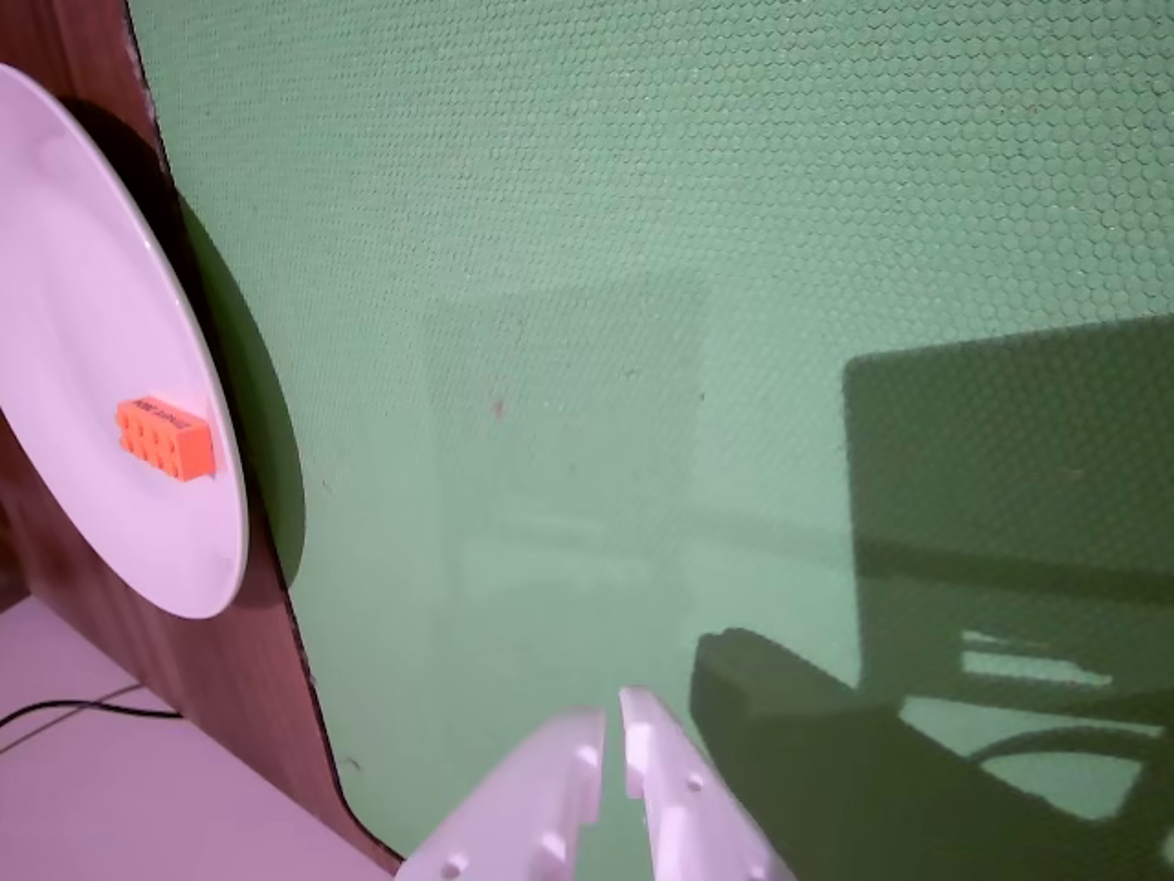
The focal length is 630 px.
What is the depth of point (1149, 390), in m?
0.075
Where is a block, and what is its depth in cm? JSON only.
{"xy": [166, 435], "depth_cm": 21.1}
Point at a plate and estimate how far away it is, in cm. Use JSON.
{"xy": [92, 276], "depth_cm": 22.8}
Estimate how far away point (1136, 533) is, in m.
0.081
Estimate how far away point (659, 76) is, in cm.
9.6
